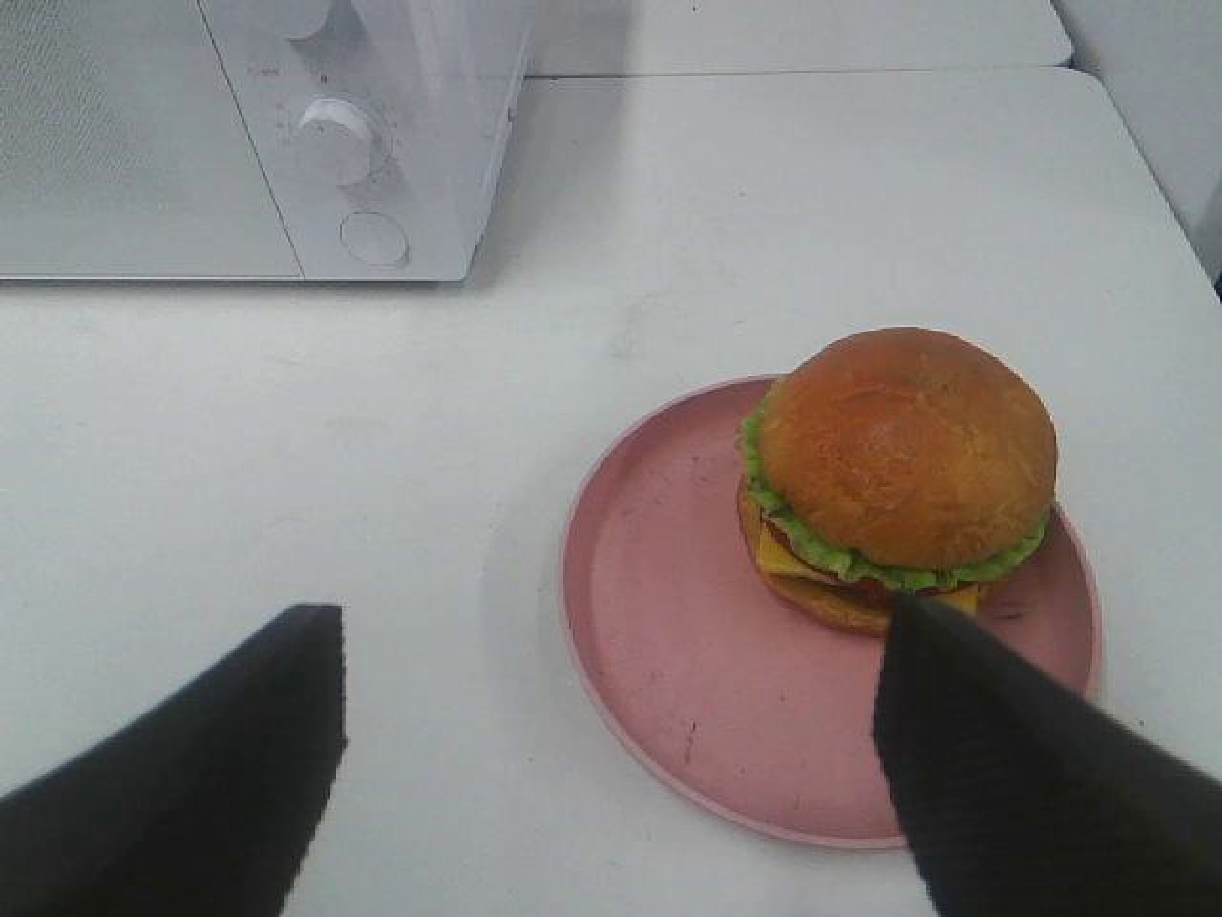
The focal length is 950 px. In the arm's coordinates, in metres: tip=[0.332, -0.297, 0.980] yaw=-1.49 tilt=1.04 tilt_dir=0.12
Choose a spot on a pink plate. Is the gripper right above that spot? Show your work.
Pink plate: at (732, 692)
Where the gripper would land: below the image
Offset right in the image ≈ 0.038 m
Offset up in the image ≈ 0.097 m
Image right, in the arm's axes = (cos(yaw), sin(yaw)) = (cos(-1.49), sin(-1.49)) = (0.081, -0.997)
Image up, in the arm's axes = (-sin(yaw), cos(yaw)) = (0.997, 0.081)
Move = offset right × image right + offset up × image up = 0.038 × (0.081, -0.997) + 0.097 × (0.997, 0.081) = (0.100, -0.030) m
Goal = tip + move = (0.332, -0.297) + (0.100, -0.030) = (0.432, -0.327) m
Length of the move = √(0.100² + (-0.030)²) = 0.104 m
Lined up (within 0.02 m)? 0.104 ≥ 0.02, so no
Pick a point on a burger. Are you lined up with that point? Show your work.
Burger: at (902, 453)
Where the gripper would land: below the image
Offset right in the image ≈ 0.096 m
Offset up in the image ≈ 0.144 m
Image right, in the arm's axes = (cos(yaw), sin(yaw)) = (cos(-1.49), sin(-1.49)) = (0.081, -0.997)
Image up, in the arm's axes = (-sin(yaw), cos(yaw)) = (0.997, 0.081)
Move = offset right × image right + offset up × image up = 0.096 × (0.081, -0.997) + 0.144 × (0.997, 0.081) = (0.151, -0.084) m
Goal = tip + move = (0.332, -0.297) + (0.151, -0.084) = (0.483, -0.381) m
Length of the move = √(0.151² + (-0.084)²) = 0.173 m
Lined up (within 0.02 m)? 0.173 ≥ 0.02, so no
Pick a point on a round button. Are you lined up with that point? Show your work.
Round button: at (371, 237)
Where the gripper would land: below the image
Offset right in the image ≈ -0.134 m
Offset up in the image ≈ 0.346 m
Image right, in the arm's axes = (cos(yaw), sin(yaw)) = (cos(-1.49), sin(-1.49)) = (0.081, -0.997)
Image up, in the arm's axes = (-sin(yaw), cos(yaw)) = (0.997, 0.081)
Move = offset right × image right + offset up × image up = -0.134 × (0.081, -0.997) + 0.346 × (0.997, 0.081) = (0.334, 0.162) m
Goal = tip + move = (0.332, -0.297) + (0.334, 0.162) = (0.666, -0.135) m
Length of the move = √(0.334² + 0.162²) = 0.371 m
Lined up (within 0.02 m)? 0.371 ≥ 0.02, so no
